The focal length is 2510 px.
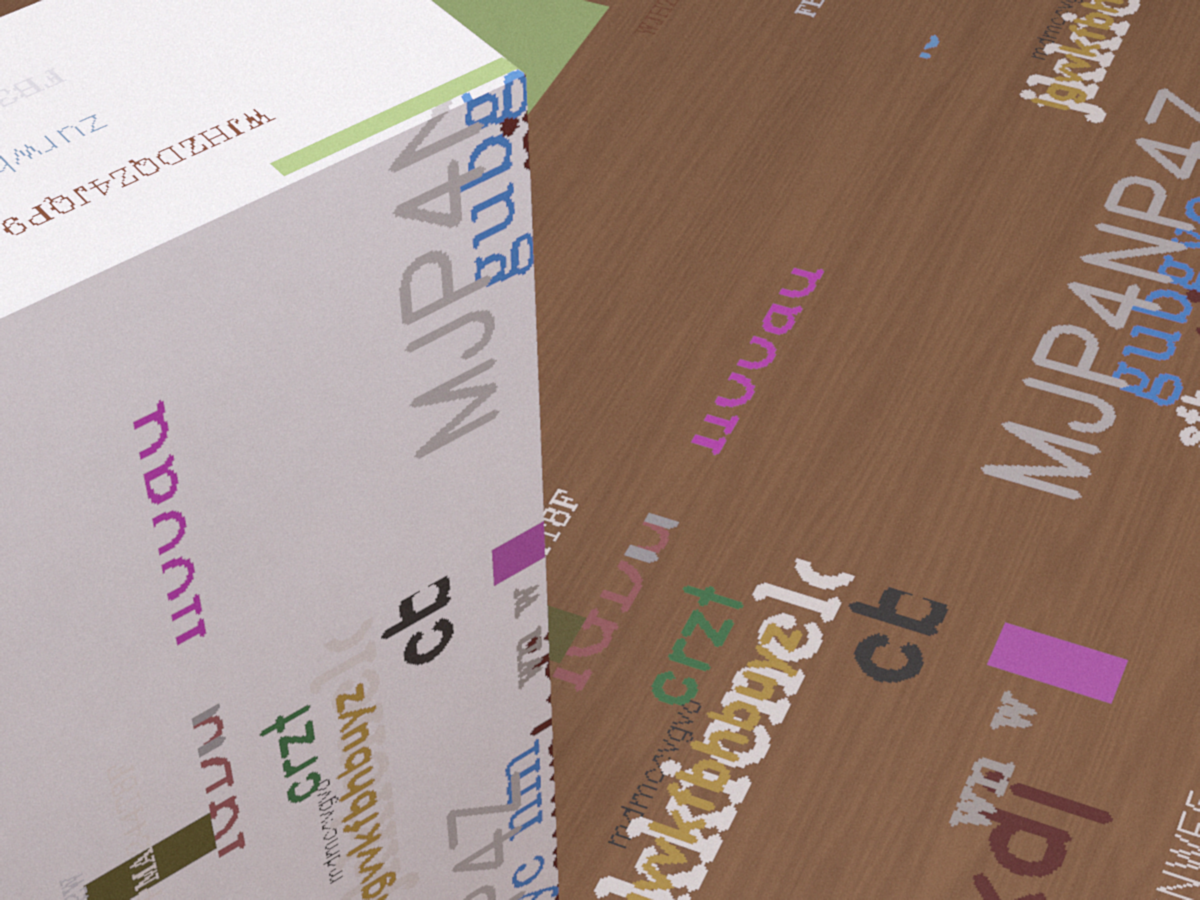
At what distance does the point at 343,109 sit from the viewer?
0.328 meters

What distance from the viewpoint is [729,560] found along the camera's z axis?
66.3cm

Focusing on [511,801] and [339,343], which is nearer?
[339,343]

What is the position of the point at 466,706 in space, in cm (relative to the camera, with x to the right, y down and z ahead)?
(-2.2, 4.2, 41.1)

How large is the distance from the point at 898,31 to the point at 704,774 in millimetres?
319

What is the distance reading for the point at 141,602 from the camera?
34.6 centimetres

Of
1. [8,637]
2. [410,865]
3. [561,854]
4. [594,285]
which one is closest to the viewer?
[8,637]

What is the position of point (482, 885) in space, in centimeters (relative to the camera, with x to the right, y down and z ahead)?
(-2.1, 7.7, 44.6)

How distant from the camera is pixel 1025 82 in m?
0.811

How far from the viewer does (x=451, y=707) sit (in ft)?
1.339

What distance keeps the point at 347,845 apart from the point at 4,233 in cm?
14.0

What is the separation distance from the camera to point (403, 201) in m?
0.334

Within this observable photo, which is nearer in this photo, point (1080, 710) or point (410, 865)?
point (410, 865)

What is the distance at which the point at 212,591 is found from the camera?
35.4cm

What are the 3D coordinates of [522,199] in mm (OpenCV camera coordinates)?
(-11, -35, 348)

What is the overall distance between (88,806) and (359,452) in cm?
6.5

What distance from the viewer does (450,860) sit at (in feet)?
1.425

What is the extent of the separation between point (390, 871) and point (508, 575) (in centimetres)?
6.2

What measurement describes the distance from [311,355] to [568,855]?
280mm

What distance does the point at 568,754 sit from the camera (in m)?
0.617

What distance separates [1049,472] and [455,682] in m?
0.317

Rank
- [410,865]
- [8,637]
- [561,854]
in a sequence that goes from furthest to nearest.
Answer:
1. [561,854]
2. [410,865]
3. [8,637]
